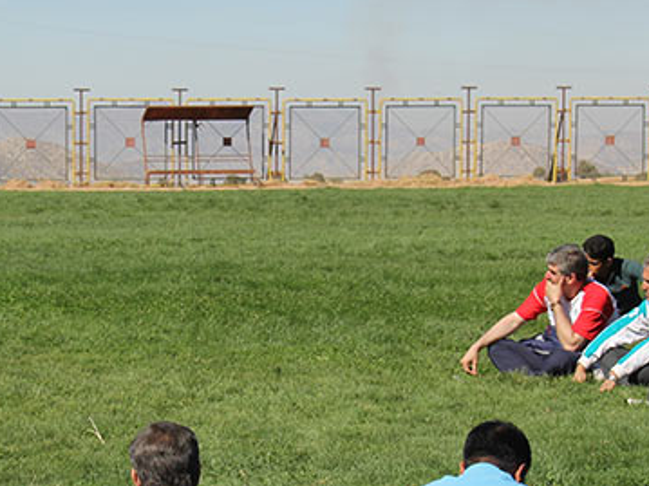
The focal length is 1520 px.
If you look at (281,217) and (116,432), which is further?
(281,217)

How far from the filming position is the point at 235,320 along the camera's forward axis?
17.4 metres

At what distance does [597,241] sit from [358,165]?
32.7m

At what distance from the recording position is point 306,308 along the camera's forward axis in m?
18.5

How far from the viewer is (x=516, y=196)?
37.5 metres

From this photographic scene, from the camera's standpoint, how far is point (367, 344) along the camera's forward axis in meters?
16.0

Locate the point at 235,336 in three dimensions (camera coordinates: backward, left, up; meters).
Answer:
(-16.35, 0.95, -1.01)

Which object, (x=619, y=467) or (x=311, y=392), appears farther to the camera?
(x=311, y=392)

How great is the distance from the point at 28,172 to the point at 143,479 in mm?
40123

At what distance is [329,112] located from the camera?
46.4 m

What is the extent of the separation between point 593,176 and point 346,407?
117ft

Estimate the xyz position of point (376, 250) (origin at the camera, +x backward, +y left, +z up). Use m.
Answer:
(-25.60, -0.87, -0.13)

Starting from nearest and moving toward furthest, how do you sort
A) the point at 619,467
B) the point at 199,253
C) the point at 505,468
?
the point at 505,468 → the point at 619,467 → the point at 199,253

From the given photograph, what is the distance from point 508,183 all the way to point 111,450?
3357 cm

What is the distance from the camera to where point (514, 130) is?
155 feet

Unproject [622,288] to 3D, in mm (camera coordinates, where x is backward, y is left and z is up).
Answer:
(-14817, -2827, -440)

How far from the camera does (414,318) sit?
1782 centimetres

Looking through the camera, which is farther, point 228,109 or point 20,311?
point 228,109

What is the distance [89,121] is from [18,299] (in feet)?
90.0

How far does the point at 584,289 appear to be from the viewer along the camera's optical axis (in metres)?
14.1

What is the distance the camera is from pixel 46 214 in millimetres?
34196

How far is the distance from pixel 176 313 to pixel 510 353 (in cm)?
477

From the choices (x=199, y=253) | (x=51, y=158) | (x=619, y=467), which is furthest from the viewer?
(x=51, y=158)
